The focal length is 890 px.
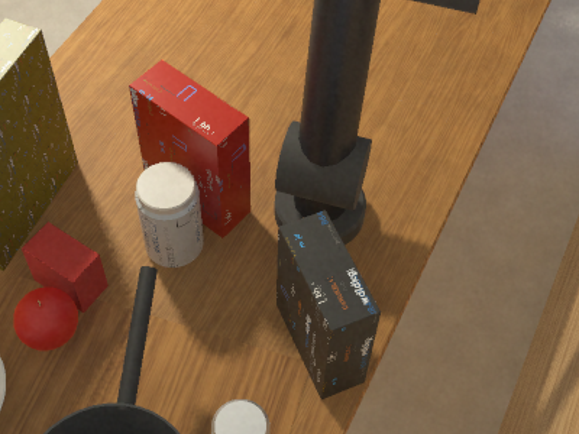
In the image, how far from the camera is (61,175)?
1317 mm

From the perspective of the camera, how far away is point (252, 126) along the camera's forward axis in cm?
140.5

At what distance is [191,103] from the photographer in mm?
1143

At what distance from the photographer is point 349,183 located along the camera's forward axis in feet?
3.82

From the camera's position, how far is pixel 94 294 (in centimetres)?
121.7

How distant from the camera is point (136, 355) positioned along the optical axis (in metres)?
1.05

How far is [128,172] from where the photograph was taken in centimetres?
134.9

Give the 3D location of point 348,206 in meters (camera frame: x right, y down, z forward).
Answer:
(0.078, -0.015, 1.194)

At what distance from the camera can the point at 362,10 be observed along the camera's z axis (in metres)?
0.99

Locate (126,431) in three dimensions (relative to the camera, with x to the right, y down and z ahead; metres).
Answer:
(-0.197, 0.260, 1.092)

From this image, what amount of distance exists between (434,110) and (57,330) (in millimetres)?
683

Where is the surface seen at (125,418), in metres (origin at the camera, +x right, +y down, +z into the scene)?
(-0.193, 0.237, 1.059)

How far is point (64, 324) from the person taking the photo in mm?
1143
